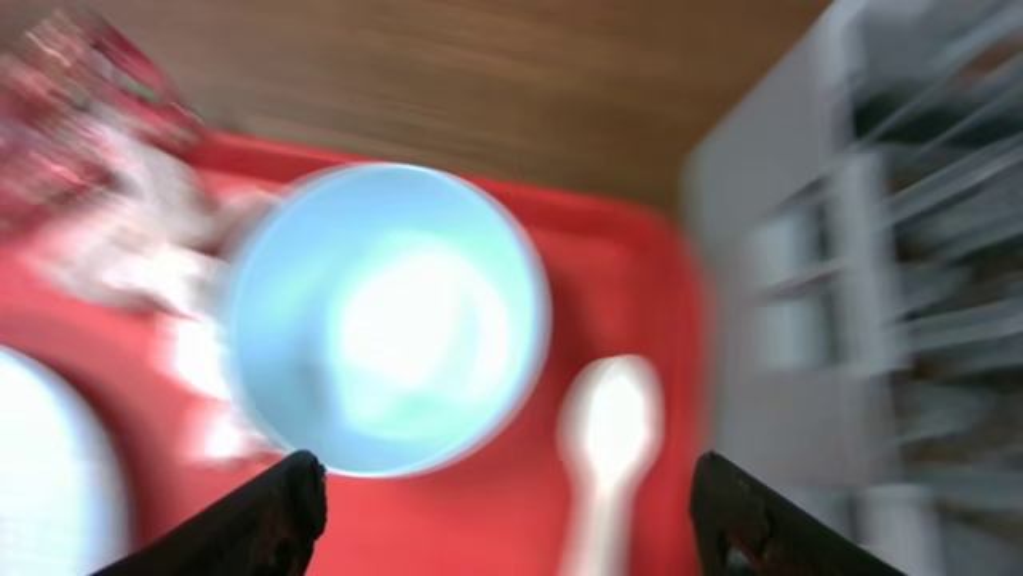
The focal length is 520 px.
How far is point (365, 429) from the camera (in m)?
0.22
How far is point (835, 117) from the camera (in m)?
0.17
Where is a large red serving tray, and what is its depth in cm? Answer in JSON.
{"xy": [470, 519], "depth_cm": 22.0}
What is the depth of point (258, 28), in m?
0.28
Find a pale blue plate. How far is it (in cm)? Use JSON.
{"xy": [389, 301], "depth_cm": 24.0}
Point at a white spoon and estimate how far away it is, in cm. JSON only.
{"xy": [613, 408], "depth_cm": 22.6}
